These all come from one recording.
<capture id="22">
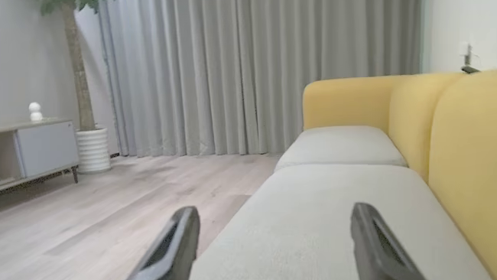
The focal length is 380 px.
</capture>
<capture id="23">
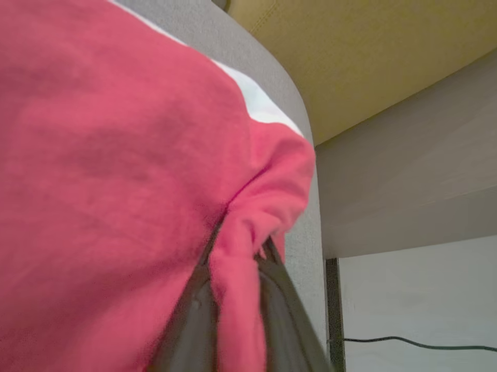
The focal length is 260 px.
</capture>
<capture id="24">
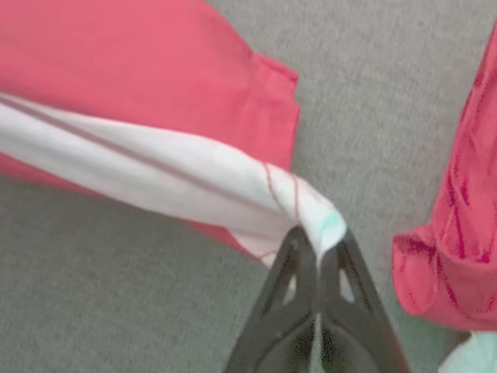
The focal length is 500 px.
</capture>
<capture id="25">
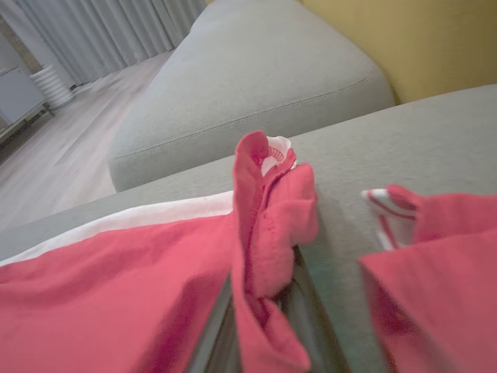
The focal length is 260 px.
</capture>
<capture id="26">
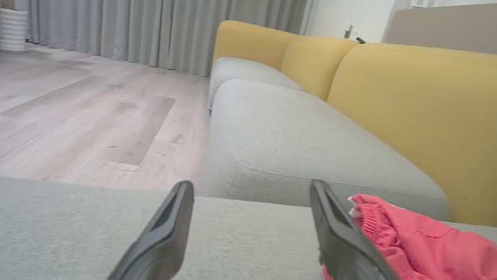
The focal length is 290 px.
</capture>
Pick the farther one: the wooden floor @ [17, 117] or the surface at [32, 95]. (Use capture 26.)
The surface at [32, 95].
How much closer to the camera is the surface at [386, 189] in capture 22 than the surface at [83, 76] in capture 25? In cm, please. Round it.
233 cm.
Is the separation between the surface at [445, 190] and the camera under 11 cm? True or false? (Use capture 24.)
False.
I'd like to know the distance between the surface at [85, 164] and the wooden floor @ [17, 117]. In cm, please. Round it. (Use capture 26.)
~59 cm.
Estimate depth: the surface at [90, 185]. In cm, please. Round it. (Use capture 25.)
~122 cm.
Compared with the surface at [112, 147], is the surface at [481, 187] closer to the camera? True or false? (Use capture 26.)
True.
